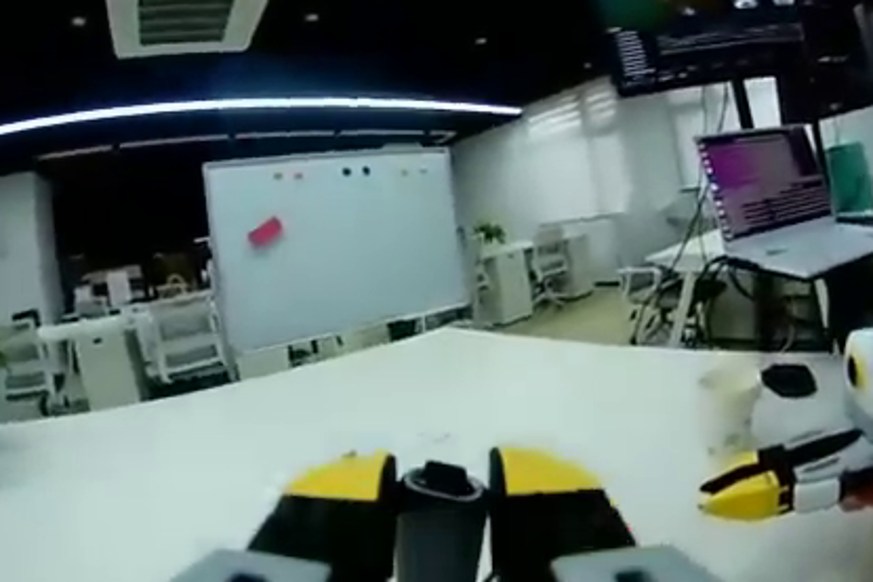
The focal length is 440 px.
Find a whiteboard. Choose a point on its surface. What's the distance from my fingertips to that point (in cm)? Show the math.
Where the fingertips would meet: pixel (432, 406), depth ~ 12.4 cm
Whiteboard: pixel (367, 251), depth ~ 146.9 cm
Ahead = object depth - fingertip depth = 146.9 - 12.4 = 134.5 cm
Right of the fingertips ~ -24.6 cm
Down from the fingertips ~ -0.1 cm
Total distance = sqrt(ahead**2 + right**2 + down**2) = sqrt(134.5**2 + (-24.6)**2 + (-0.1)**2) = 136.7 cm
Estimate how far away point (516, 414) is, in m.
0.648
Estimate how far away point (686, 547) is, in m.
0.267
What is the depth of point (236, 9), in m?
2.130
